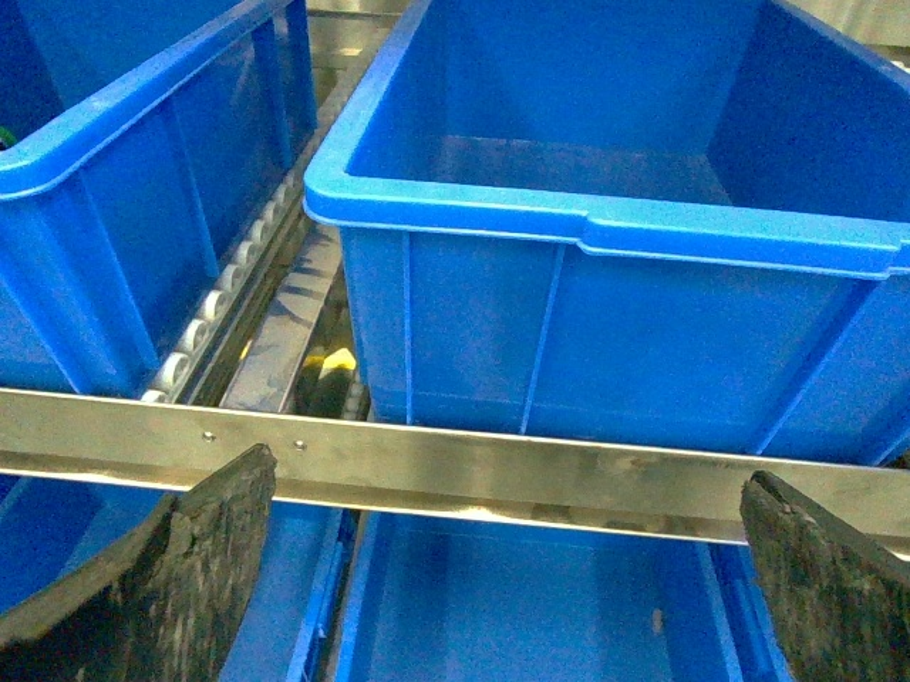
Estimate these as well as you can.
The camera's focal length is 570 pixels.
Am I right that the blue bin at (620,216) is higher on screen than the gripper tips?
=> Yes.
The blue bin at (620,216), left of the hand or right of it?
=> Right.
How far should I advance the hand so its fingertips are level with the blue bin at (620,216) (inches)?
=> 5.2in.
